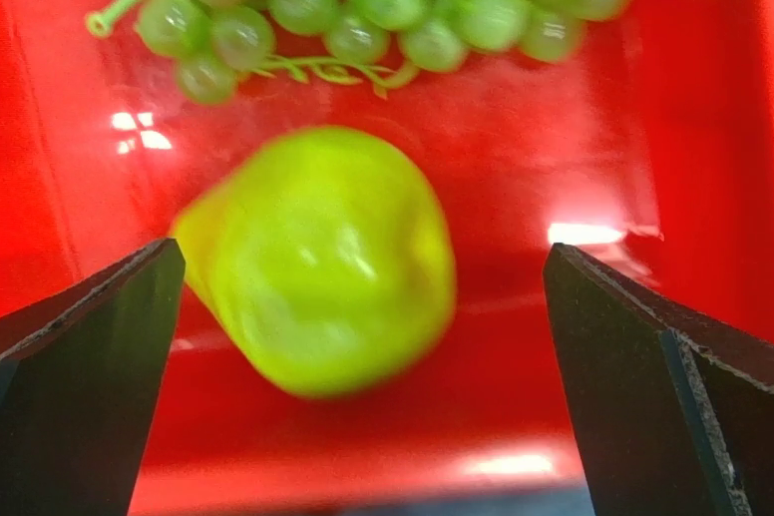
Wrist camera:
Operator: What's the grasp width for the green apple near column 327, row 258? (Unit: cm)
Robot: 6.8 cm
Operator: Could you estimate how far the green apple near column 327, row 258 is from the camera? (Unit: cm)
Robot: 15.8 cm
